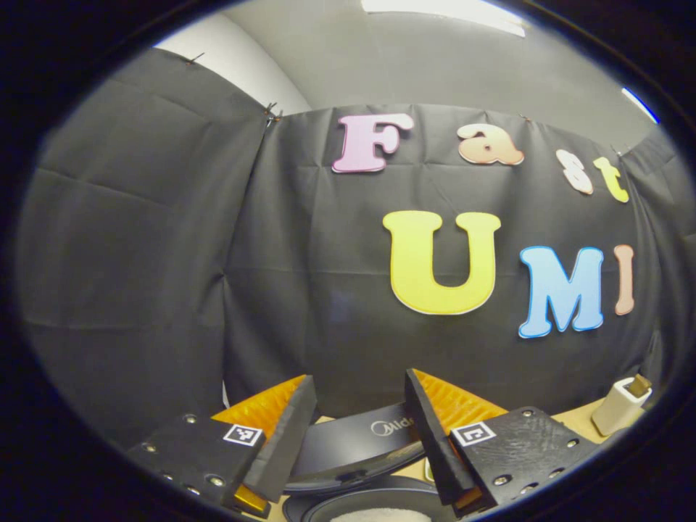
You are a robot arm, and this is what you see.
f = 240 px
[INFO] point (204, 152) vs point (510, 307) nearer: point (510, 307)
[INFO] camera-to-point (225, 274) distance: 75.5 cm
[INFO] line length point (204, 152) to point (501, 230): 102.8 cm
